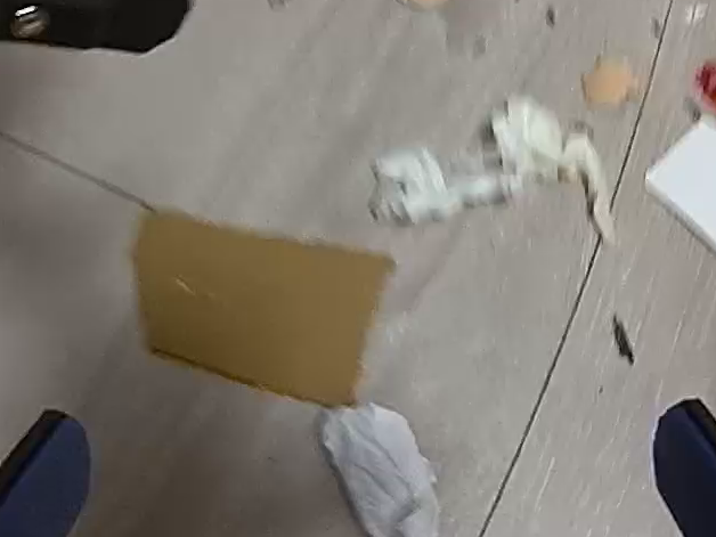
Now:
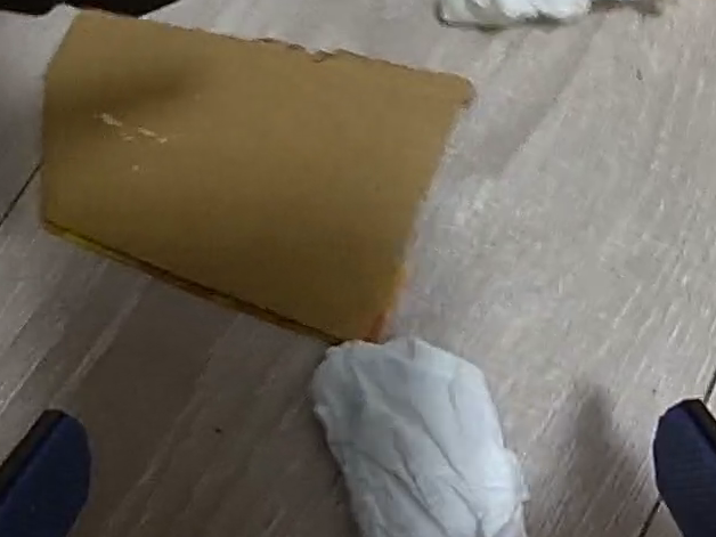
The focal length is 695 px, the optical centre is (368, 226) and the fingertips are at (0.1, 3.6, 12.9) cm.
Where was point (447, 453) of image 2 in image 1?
[393, 460]
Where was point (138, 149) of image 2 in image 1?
[200, 302]
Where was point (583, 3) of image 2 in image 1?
[458, 206]
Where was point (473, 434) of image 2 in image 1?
[405, 450]
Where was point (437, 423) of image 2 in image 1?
[387, 446]
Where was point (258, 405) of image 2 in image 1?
[290, 443]
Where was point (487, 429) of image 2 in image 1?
[412, 447]
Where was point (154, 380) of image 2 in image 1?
[229, 433]
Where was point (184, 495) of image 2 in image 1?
[253, 493]
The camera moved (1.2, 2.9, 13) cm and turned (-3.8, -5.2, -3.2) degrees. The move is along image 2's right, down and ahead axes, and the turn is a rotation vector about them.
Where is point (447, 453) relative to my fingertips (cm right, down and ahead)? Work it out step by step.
In image 1: (393, 460)
Lens distortion: too large to triangulate
Estimated depth ~ 11.8 cm
Right of the camera ~ 1.4 cm
Down from the camera ~ 4.0 cm
From the fingertips = (right, down, depth) - fingertips = (1.4, 4.0, 11.8) - (0.1, 3.6, 12.9) = (1.3, 0.4, -1.1) cm
Between the fingers? yes
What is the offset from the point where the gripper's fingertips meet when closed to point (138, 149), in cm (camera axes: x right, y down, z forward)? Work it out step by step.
In image 1: (200, 302)
Lens distortion: small
Corrected for the turn = (200, 302) rotated by (3.8, 5.2, 3.2) degrees = (264, 247)
Disparity in x = 264 - 138 = 126 px
Pixels from centre = 264 - 368 = -104 px
Depth = (focal length * move right - pixels from centre * move ahead) / disparity = (695 * 1.2 - (-104) * 13) / 126 = (834 - (-1352)) / 126 = 2186 / 126 = 17.3 cm
Right of the camera ~ -6.0 cm
Down from the camera ~ -2.0 cm
From the fingertips = (right, down, depth) - fingertips = (-6.0, -2.0, 17.3) - (0.1, 3.6, 12.9) = (-6.1, -5.6, 4.4) cm
Between the fingers? no
